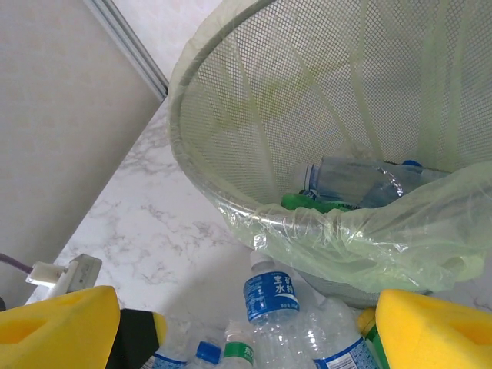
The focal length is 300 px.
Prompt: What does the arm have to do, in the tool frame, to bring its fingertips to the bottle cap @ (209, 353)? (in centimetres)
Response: Left by 4.7 centimetres, down by 26.7 centimetres, forward by 18.0 centimetres

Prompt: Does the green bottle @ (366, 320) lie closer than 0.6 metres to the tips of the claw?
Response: Yes

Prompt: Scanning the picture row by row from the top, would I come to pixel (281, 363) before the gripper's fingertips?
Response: No

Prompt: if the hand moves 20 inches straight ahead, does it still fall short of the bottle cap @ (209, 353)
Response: No

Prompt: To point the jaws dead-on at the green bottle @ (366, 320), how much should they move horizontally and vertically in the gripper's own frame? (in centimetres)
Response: Right by 12.6 centimetres, down by 19.0 centimetres

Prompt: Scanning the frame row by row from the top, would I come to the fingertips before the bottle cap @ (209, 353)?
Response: Yes

